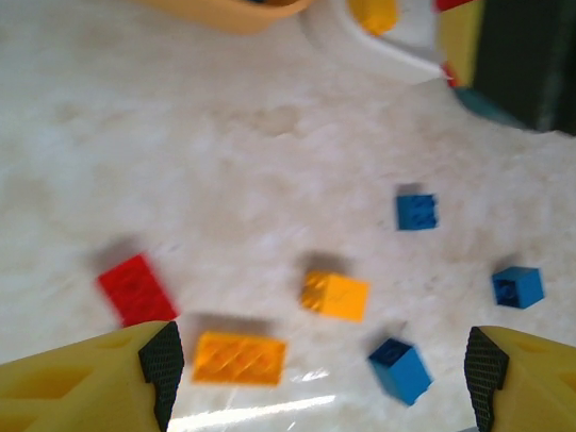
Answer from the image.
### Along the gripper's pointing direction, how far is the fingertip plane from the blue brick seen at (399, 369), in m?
Roughly 0.169 m ahead of the tips.

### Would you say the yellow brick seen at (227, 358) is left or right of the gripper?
For the yellow brick seen at (227, 358), it's left.

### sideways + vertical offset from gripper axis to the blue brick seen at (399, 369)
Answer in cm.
It's 6.1 cm to the right and 20.2 cm down.

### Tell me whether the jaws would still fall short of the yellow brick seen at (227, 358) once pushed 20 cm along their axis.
No

